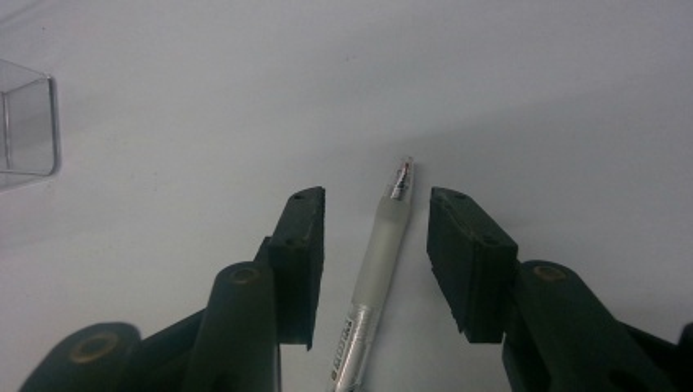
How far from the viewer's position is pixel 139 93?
18.0cm

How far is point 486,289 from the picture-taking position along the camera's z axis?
2.86 inches

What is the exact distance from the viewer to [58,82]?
7.91 inches

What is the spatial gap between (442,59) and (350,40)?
0.04 m

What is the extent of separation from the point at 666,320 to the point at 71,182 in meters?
0.27

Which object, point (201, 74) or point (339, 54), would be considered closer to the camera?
point (339, 54)

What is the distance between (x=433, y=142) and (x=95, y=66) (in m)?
0.19

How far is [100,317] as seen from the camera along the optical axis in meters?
0.18

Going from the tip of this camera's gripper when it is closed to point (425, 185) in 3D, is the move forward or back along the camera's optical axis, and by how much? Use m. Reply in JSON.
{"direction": "forward", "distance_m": 0.020}

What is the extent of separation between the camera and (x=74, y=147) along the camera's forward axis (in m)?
0.19

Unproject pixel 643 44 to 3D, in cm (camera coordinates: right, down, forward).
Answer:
(9.5, -4.8, 11.2)

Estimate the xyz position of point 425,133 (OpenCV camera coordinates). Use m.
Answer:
(0.030, -0.023, 0.133)

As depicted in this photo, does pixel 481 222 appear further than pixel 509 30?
No

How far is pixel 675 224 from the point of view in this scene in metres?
0.11

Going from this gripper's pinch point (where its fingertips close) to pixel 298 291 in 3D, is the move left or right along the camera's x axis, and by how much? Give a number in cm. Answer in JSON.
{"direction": "left", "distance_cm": 1.9}

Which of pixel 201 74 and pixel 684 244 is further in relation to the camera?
pixel 201 74

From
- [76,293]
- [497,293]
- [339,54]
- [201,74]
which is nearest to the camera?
[497,293]

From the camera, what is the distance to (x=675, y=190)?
0.11 meters

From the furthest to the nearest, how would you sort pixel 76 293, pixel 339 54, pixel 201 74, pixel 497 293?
1. pixel 76 293
2. pixel 201 74
3. pixel 339 54
4. pixel 497 293

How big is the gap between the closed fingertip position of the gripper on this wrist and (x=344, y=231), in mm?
31

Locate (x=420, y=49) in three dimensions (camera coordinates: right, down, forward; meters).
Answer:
(0.029, -0.055, 0.135)

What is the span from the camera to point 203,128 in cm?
16.6

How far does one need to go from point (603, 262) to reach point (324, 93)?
0.12 meters

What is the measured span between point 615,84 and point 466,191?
5.8 centimetres

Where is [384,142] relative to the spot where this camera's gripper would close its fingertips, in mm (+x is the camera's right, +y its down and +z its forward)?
(6, -27, 25)

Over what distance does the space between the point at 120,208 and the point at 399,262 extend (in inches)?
5.70

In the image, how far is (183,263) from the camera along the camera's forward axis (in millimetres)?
166
